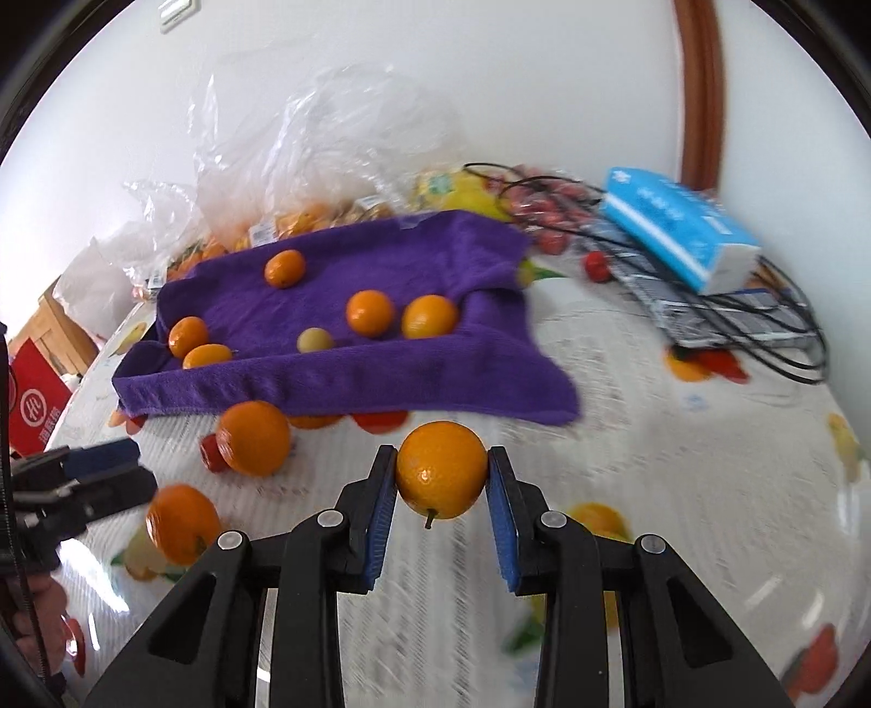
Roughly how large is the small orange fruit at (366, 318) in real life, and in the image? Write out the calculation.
Actual size ~ 3.2 cm
Opposite edges: (358, 334), (380, 291)
Size in pixels = sqrt((380 - 358)**2 + (334 - 291)**2) = 48 px
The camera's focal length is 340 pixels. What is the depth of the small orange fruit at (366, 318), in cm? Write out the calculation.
Distance from the camera = focal length * actual size / size in pixels = 340 * 3.2 / 48 = 22.7 cm
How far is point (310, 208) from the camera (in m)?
0.367
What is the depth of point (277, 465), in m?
0.159
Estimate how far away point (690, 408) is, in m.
0.157
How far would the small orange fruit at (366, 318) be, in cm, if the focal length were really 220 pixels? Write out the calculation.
Distance from the camera = focal length * actual size / size in pixels = 220 * 3.2 / 48 = 14.7 cm
